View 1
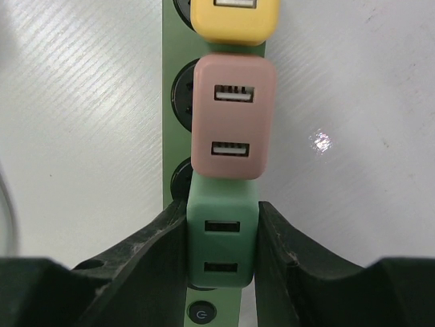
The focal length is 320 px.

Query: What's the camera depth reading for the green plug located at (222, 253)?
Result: 117 mm
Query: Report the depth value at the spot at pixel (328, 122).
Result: 167 mm
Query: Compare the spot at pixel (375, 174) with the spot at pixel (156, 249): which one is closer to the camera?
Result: the spot at pixel (156, 249)
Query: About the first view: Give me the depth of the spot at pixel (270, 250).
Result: 93 mm
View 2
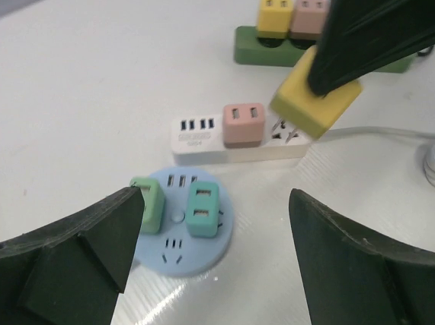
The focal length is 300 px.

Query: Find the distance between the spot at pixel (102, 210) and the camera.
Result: 107 mm
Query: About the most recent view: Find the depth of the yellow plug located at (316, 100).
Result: 173 mm
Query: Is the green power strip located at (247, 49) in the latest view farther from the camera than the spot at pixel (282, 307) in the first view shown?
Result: yes
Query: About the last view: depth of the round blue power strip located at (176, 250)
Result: 276 mm
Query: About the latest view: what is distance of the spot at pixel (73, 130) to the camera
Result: 366 mm
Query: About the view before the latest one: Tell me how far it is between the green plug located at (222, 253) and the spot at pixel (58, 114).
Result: 119 mm
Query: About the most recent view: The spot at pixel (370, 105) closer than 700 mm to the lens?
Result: yes
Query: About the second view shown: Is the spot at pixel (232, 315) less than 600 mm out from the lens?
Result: yes
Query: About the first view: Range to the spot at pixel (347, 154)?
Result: 172 mm
